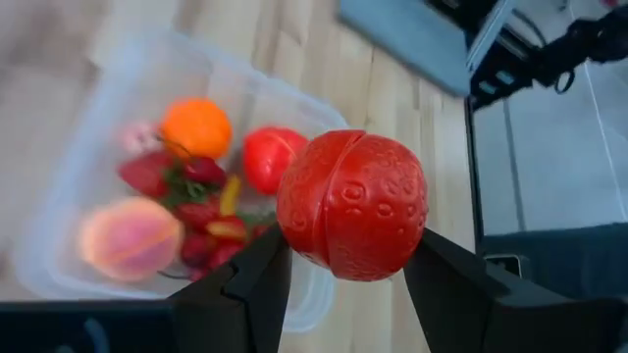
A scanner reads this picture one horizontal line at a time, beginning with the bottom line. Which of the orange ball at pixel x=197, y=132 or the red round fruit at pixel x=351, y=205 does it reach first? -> the red round fruit
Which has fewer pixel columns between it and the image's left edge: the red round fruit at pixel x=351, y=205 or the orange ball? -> the orange ball
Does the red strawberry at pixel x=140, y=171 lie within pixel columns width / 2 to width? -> no
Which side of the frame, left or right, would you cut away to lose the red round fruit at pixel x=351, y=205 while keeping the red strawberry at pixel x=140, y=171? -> right
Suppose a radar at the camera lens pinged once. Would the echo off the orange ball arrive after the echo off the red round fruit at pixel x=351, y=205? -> yes
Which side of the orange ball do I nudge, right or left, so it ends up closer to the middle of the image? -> left
